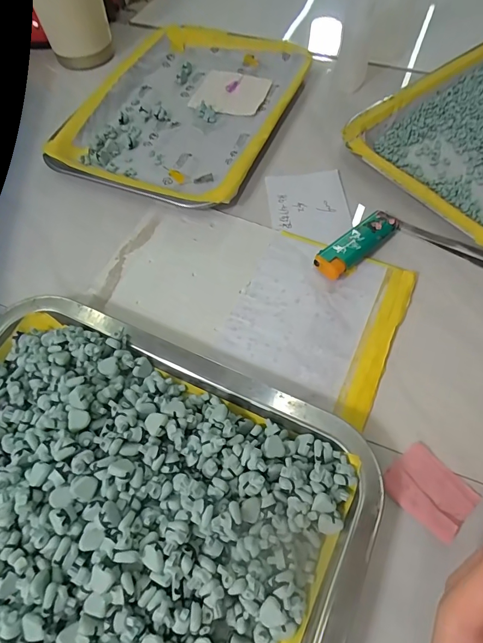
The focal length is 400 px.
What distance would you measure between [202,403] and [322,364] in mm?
81

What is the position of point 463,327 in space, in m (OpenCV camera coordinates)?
(0.153, 0.004, 0.273)

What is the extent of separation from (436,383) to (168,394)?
0.170 metres

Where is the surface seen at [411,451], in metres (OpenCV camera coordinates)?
(0.099, 0.075, 0.230)

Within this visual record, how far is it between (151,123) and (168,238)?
0.514 feet

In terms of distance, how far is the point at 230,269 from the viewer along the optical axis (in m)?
0.300

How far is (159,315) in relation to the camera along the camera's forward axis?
11.11 inches

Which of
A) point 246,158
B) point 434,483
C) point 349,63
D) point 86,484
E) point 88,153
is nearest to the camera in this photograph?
point 86,484

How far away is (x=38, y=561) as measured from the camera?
0.629ft

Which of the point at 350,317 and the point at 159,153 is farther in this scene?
the point at 159,153

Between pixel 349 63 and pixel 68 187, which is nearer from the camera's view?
pixel 68 187

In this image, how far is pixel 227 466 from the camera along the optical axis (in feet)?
0.687

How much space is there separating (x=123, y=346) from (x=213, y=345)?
58 mm

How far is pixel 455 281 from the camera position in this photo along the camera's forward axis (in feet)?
0.949

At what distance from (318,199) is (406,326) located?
0.132 m

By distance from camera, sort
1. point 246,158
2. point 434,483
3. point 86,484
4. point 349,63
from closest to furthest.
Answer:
point 86,484 → point 434,483 → point 246,158 → point 349,63

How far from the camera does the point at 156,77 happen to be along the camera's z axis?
17.30 inches

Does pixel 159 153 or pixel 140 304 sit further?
pixel 159 153

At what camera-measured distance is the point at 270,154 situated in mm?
375

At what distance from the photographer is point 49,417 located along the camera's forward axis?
22.0 cm

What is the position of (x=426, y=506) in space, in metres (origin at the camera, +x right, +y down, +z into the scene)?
(0.101, 0.101, 0.215)

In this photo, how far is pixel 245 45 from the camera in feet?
1.464

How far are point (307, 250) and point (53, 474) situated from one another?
22.3cm
